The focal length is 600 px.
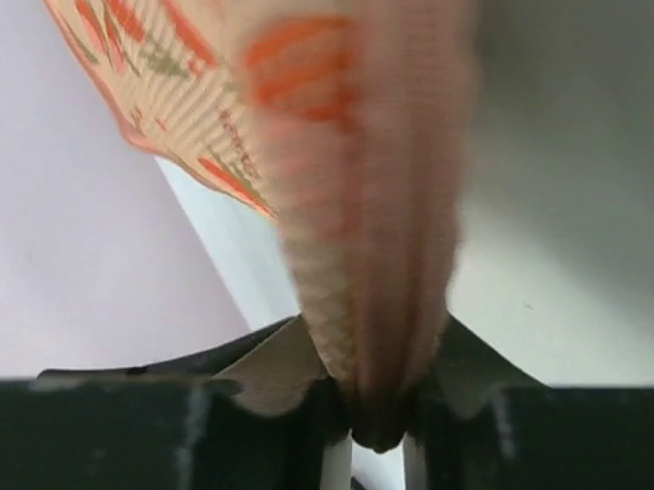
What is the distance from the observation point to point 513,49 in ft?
0.425

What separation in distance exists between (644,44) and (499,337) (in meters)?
0.130

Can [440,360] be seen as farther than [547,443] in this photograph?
Yes

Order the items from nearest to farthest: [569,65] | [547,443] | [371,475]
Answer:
[547,443]
[569,65]
[371,475]

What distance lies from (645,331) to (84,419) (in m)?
0.144

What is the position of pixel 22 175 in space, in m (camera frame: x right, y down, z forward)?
(-0.313, -0.073, 0.637)

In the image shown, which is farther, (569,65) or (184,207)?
(184,207)

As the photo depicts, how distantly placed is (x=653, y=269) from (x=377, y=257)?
0.274ft

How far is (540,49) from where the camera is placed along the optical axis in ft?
0.403

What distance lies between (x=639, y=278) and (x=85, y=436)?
0.134 m

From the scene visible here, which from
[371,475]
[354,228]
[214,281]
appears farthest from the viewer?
[214,281]

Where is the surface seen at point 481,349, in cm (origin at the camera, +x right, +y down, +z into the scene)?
(2.4, 1.6, 9.0)

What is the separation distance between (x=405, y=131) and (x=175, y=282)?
0.667 meters

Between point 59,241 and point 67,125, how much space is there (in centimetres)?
12.4

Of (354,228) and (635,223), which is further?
(635,223)

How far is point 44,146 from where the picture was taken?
2.102 feet

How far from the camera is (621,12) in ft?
0.336

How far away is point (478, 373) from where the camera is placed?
3.14 inches

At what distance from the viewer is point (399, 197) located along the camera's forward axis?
7.9 centimetres

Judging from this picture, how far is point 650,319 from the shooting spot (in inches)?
5.55

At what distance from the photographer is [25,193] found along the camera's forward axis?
64.0 cm

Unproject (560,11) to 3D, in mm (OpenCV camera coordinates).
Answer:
(47, -47, 113)

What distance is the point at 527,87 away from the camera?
0.132 meters
